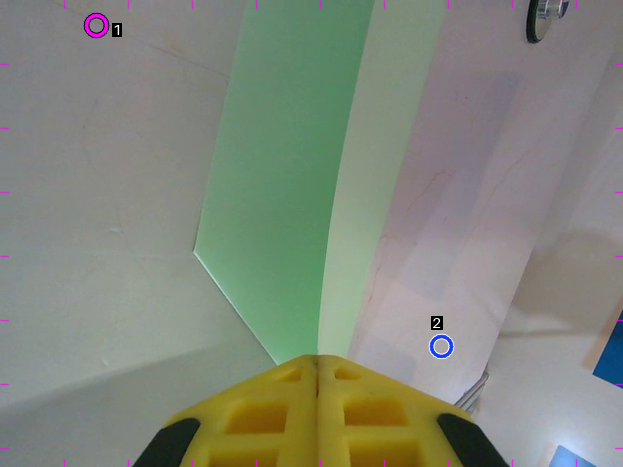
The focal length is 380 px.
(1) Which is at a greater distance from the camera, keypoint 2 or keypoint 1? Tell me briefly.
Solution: Farther: keypoint 2
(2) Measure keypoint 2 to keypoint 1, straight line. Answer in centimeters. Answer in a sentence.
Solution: They're about 34.6 centimetres apart.
